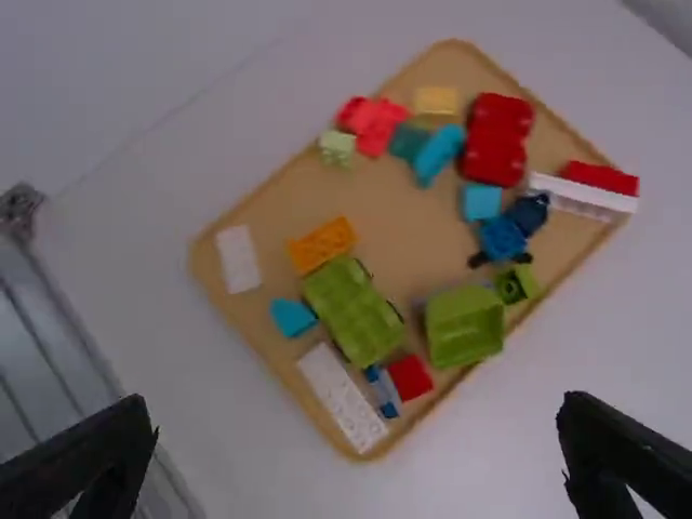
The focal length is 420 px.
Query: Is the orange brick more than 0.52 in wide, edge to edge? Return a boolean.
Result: true
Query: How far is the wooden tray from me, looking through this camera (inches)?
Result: 16.2 in
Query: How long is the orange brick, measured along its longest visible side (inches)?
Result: 2.5 in
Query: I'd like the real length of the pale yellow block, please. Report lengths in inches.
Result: 1.9 in
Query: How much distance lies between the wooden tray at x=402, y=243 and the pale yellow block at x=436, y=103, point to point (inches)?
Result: 5.9 in
